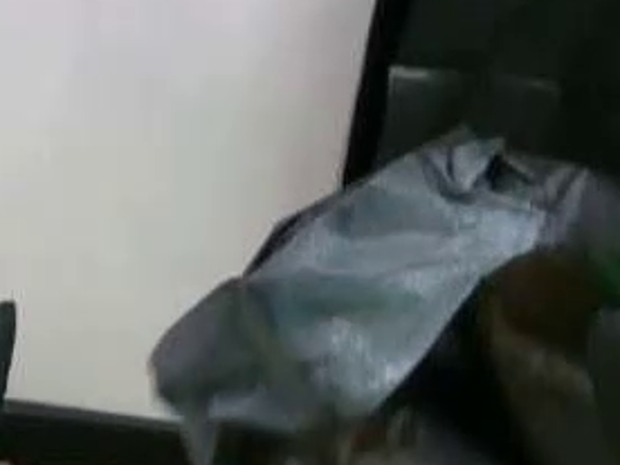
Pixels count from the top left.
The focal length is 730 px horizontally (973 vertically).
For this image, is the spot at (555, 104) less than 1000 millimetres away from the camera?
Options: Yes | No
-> Yes
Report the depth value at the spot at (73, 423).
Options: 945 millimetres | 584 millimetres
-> 584 millimetres
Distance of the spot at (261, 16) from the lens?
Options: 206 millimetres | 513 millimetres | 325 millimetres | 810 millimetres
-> 513 millimetres
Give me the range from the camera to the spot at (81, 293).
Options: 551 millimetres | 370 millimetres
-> 551 millimetres
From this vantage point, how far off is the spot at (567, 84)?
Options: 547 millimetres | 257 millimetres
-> 547 millimetres
